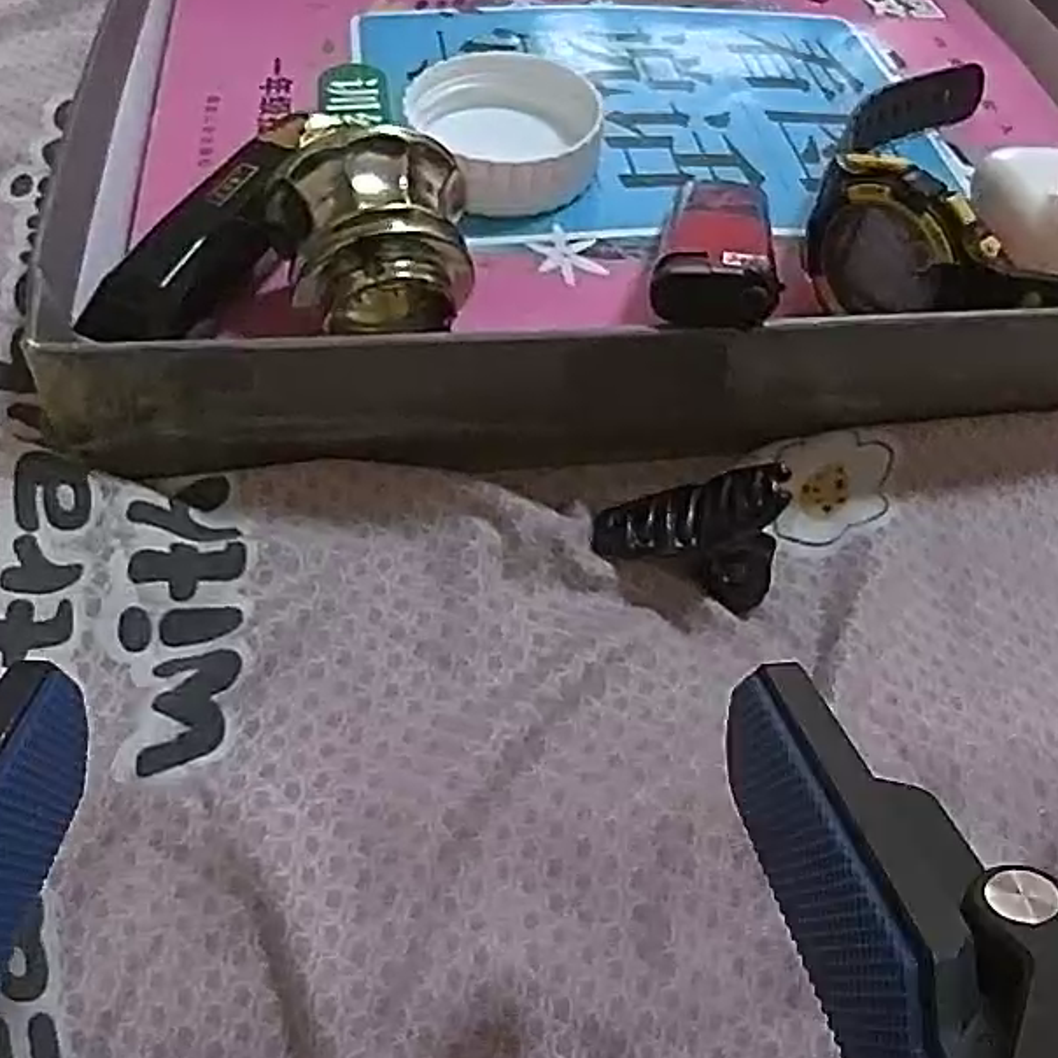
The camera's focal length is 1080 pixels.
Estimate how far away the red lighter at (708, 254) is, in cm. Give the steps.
Actual size ≈ 2.3 cm
Edges: (655, 254), (776, 254)
Apparent size = 776 − 655 = 121 px
Distance from the camera = focal length × actual size ÷ apparent size = 1080 × 2.3 ÷ 121 = 20.5 cm
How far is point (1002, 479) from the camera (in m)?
0.21
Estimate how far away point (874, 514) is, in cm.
21.1
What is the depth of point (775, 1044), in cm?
14.4
